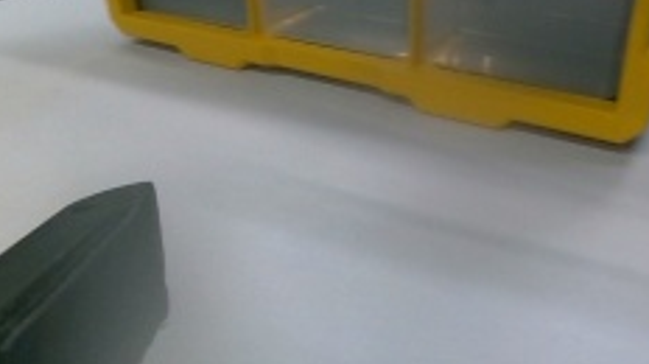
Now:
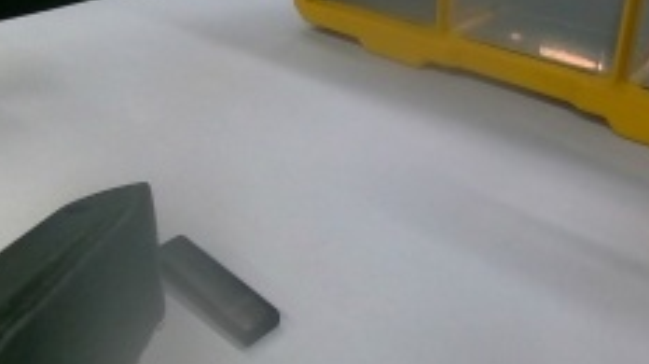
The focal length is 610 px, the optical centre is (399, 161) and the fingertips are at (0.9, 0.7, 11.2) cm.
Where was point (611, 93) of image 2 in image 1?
[411, 75]
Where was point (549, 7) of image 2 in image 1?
[360, 3]
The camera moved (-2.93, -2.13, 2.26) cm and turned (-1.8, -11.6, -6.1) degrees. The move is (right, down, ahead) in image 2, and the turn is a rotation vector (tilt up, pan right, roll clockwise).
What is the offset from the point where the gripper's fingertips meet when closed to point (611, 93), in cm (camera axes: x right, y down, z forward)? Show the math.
In image 1: (411, 75)
Lens distortion: small
Without the rotation = (411, 75) rotated by (1.8, 11.6, 6.1) degrees = (547, 61)
Parallax in x = 547 − 611 = -64 px
Pixels from centre = 547 − 399 = 148 px
Depth = (focal length × move right − pixels from centre × move ahead) ÷ parallax = (610 × (-2.93) − 148 × 2.26) ÷ (-64) = (-1787.3 − 334.48) ÷ (-64) = -2121.78 ÷ (-64) = 33.2 cm
Right of the camera = (x − centre x) × depth ÷ focal length = (611 − 399) × 33.2 ÷ 610 = 11.5 cm
Down from the camera = (y − centre y) × depth ÷ focal length = (93 − 161) × 33.2 ÷ 610 = -3.7 cm
Offset = (right, down, depth) − fingertips = (11.5, -3.7, 33.2) − (0.9, 0.7, 11.2) = (10.6, -4.4, 22.0) cm
Between the fingers? no
